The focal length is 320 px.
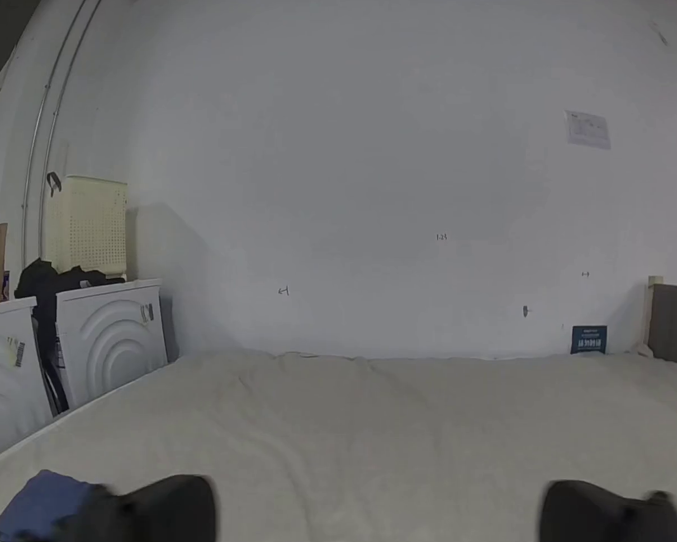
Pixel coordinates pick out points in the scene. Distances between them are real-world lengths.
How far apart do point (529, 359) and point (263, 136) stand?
1414mm

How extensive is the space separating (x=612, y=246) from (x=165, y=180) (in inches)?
82.04

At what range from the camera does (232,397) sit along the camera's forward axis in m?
0.776

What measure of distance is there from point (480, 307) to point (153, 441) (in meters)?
1.129

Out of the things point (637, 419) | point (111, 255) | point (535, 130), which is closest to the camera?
point (637, 419)

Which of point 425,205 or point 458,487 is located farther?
point 425,205

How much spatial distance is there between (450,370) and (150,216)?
158.4 centimetres

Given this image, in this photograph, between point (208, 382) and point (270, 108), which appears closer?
point (208, 382)

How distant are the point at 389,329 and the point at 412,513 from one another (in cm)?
88.2

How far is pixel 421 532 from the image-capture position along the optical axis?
297mm

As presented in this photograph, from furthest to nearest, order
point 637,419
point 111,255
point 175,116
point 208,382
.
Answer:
1. point 175,116
2. point 111,255
3. point 208,382
4. point 637,419

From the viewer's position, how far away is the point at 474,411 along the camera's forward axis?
62.4cm

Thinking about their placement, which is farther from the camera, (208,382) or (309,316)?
(309,316)

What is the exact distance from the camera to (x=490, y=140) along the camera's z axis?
1.112m

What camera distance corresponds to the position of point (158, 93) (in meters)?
1.508

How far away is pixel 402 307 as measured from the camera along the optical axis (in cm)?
119.5

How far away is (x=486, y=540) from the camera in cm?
26.1

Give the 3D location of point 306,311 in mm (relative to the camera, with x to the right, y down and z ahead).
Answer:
(-131, 161, 1290)

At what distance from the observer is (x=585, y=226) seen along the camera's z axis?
1016 mm

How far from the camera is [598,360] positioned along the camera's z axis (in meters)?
0.853

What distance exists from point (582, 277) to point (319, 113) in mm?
1274

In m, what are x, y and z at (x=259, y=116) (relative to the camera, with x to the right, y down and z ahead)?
(-0.372, -0.712, 1.347)

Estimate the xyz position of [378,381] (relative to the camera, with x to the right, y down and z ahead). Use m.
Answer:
(0.114, 0.319, 0.880)
